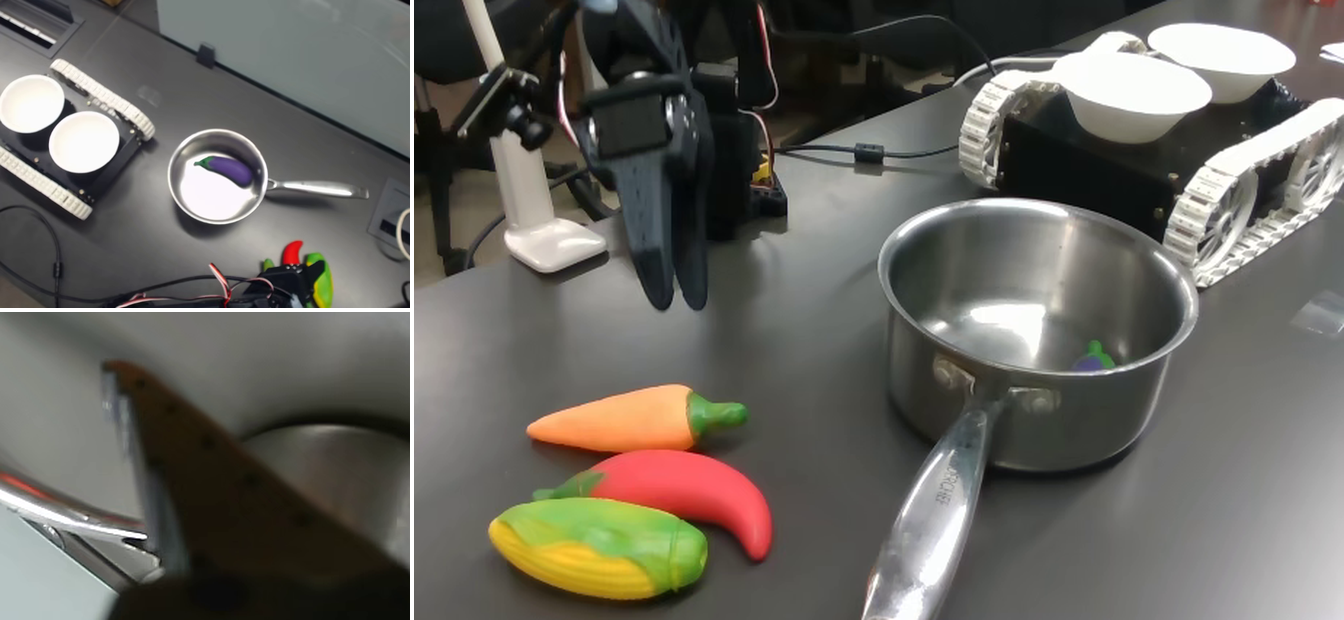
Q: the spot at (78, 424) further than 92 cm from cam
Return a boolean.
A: false
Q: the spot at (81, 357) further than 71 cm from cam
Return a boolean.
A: false
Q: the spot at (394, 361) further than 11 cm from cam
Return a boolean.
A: true
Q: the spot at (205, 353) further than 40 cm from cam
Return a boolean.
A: false
